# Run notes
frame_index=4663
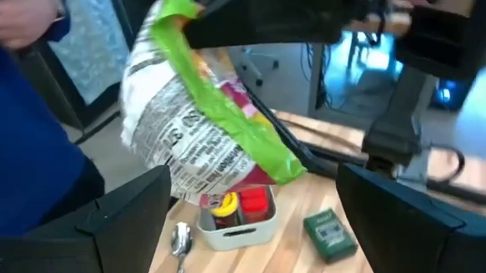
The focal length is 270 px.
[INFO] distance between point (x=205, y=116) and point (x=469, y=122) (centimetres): 239
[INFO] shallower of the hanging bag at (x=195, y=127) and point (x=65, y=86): hanging bag at (x=195, y=127)
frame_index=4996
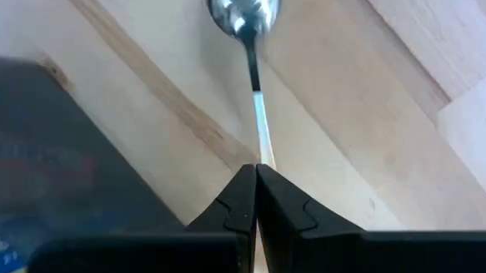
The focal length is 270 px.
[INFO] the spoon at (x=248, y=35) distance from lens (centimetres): 13
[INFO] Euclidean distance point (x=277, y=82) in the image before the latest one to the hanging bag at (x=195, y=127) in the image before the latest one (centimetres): 250
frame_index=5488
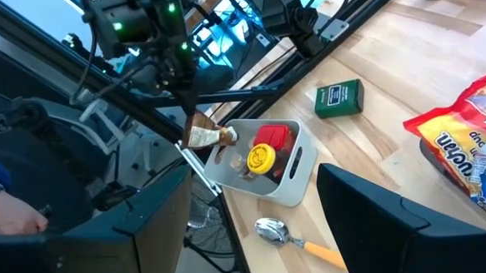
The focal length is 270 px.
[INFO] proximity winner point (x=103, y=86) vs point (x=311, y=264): point (x=311, y=264)
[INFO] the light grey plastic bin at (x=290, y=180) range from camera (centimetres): 44
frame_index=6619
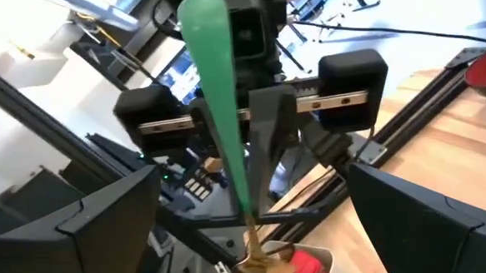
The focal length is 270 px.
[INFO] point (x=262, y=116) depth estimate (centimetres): 17
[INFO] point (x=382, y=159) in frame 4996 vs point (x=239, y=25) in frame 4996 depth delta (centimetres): 2
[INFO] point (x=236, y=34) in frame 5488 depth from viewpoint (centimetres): 258
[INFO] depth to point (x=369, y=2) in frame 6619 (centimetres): 414
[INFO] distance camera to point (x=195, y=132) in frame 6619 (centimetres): 22
